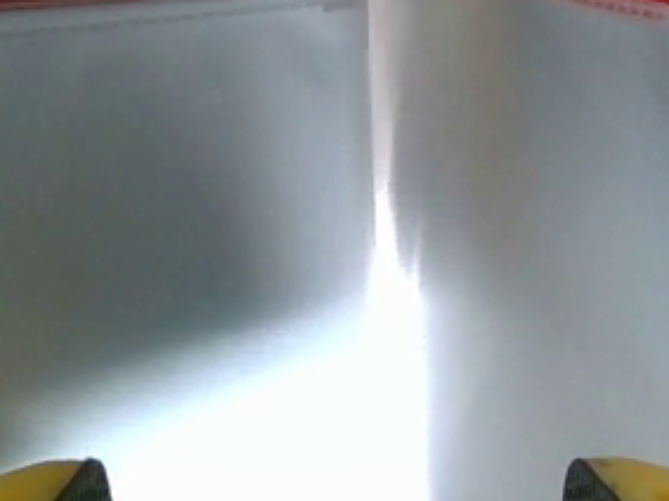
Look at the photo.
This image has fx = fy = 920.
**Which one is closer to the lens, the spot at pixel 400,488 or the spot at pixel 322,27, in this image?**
That would be the spot at pixel 322,27.

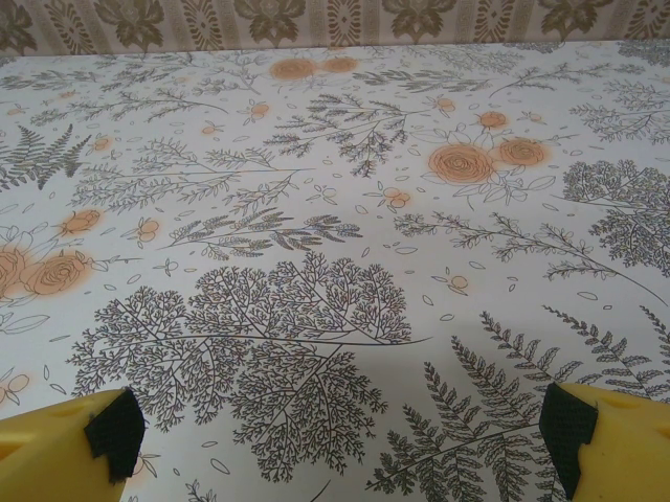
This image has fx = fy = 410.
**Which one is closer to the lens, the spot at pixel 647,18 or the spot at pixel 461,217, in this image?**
That would be the spot at pixel 461,217.

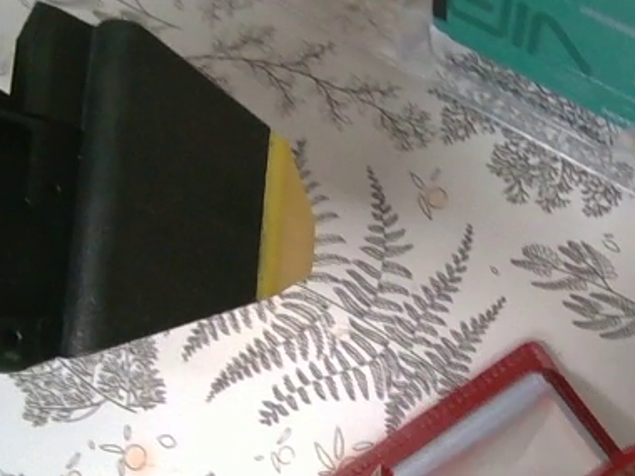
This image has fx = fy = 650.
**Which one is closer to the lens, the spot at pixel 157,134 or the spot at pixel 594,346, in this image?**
That would be the spot at pixel 157,134.

